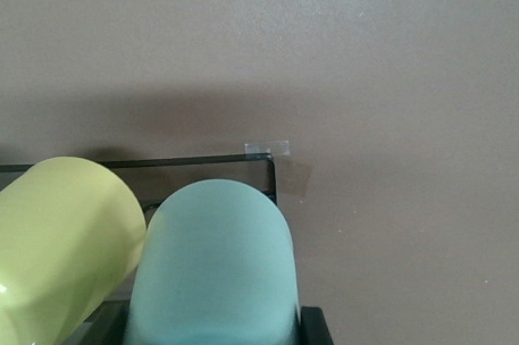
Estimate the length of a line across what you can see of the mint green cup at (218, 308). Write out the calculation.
Physical size ≈ 5.5 cm
Endpoints: (130, 308), (299, 308)
Size in the image = 299 − 130 = 169 px
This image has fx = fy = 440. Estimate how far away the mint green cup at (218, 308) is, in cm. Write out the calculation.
Depth = focal length × physical size / size in the image = 440 × 5.5 / 169 = 14.3 cm
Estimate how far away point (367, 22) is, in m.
0.28
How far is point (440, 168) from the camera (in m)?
0.30
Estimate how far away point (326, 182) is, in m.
0.31
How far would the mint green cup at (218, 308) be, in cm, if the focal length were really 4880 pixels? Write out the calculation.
Depth = focal length × physical size / size in the image = 4880 × 5.5 / 169 = 158.8 cm
